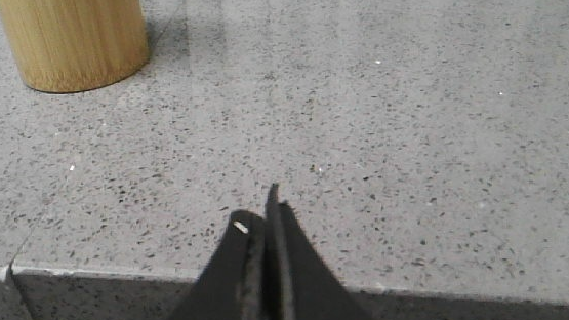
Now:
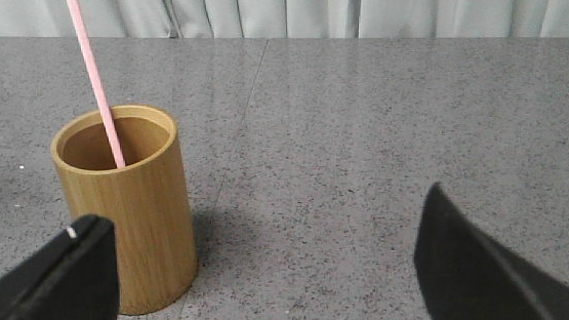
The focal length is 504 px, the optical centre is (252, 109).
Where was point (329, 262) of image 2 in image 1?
[307, 46]
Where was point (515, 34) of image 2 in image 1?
out of view
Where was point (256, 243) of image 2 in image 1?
[221, 38]
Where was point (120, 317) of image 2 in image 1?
[49, 95]
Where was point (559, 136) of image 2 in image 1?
out of view
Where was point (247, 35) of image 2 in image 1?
out of view
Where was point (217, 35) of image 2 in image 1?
out of view
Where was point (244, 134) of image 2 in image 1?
out of view
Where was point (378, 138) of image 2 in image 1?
out of view
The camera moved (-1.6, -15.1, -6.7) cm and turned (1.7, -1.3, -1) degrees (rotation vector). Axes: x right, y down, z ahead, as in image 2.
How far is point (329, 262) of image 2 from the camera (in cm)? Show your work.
Match in image 1: (307, 46)
Lens distortion: small
With the camera's turn undone = (307, 46) rotated by (-1.7, 1.3, 1) degrees = (319, 62)
Shift in y = 62 - 262 = -200 px
Pixels from centre = 62 - 109 = -47 px
Depth = (focal length * move down - pixels from centre * move ahead) / shift = (504 * (-15.1) - (-47) * (-6.7)) / (-200) = (-7610.4 - 314.9) / (-200) = -7925.3 / (-200) = 39.6 cm
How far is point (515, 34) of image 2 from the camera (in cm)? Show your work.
Match in image 1: out of view, so can't triangulate
Depth by eye ≈ 74.4 cm
